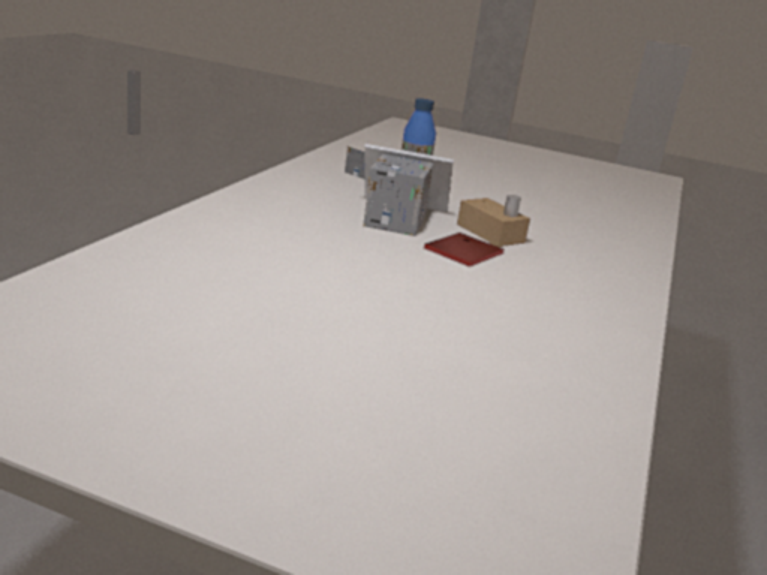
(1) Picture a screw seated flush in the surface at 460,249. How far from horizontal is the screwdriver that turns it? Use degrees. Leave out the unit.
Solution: 89
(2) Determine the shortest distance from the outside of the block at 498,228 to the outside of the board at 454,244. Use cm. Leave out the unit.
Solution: 1.6
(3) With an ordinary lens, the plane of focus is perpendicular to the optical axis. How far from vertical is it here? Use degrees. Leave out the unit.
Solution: 24
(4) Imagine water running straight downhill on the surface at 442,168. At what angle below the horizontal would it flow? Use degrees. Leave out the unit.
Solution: 61
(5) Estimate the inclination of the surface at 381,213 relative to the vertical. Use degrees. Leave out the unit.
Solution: 0
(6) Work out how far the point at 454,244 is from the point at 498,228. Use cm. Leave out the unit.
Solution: 7.7
